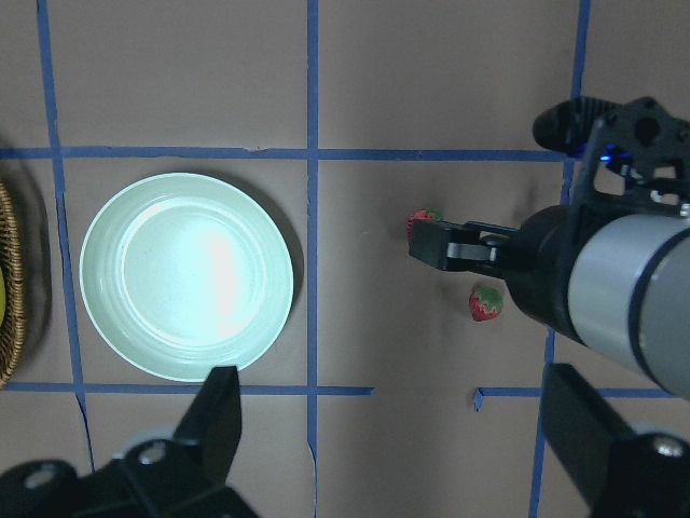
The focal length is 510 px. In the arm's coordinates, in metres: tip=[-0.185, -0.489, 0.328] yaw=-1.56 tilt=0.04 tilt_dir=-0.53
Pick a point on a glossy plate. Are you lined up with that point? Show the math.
Glossy plate: at (120, 325)
Where the gripper would land: (366, 238)
Gap right in the picture ≈ -0.241 m
Gap up in the picture ≈ -0.081 m
Picture right, in the arm's axes = (cos(yaw), sin(yaw)) = (cos(-1.56), sin(-1.56)) = (0.011, -1.000)
Picture up, in the arm's axes = (-sin(yaw), cos(yaw)) = (1.000, 0.011)
Move = gap right × picture right + gap up × picture up = -0.241 × (0.011, -1.000) + (-0.081) × (1.000, 0.011) = (-0.084, 0.240) m
Target = tip + move = (-0.185, -0.489) + (-0.084, 0.240) = (-0.269, -0.249) m
Length of the move = √((-0.084)² + 0.240²) = 0.254 m
Lined up (within 0.02 m)? 0.254 ≥ 0.02, so no
